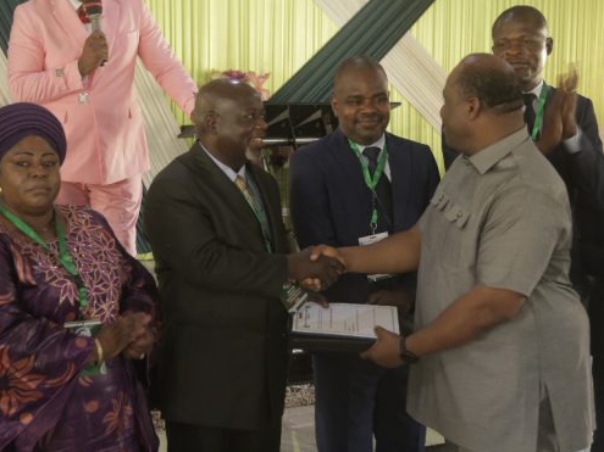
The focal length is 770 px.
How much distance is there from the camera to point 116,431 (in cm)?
208

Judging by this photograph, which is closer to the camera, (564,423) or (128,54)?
(564,423)

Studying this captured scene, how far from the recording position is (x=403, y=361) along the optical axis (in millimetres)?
2220

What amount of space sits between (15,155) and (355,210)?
119cm

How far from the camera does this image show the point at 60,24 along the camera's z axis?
11.1 ft

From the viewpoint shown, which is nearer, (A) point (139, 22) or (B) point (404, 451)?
(B) point (404, 451)

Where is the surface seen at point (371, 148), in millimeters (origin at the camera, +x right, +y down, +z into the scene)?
(251, -282, 2780)

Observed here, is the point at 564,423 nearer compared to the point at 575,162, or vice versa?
the point at 564,423

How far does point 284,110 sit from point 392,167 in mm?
2934

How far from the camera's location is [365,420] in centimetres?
270

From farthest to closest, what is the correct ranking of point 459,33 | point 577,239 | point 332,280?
point 459,33 → point 577,239 → point 332,280

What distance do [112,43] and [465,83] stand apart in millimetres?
2119

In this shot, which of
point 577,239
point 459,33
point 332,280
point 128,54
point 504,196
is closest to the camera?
point 504,196

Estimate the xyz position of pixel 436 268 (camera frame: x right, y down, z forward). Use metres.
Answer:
(0.38, 0.12, 2.21)

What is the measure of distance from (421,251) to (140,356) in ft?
2.93

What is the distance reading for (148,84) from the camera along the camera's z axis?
615 cm

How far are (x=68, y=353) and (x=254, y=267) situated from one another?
1.96ft

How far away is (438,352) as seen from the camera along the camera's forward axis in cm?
220

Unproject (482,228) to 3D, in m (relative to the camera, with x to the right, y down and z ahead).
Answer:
(0.48, 0.01, 2.04)

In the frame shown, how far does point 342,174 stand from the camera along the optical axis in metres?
2.73

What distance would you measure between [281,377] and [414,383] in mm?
413

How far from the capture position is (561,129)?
269 centimetres

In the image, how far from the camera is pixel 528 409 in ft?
6.72
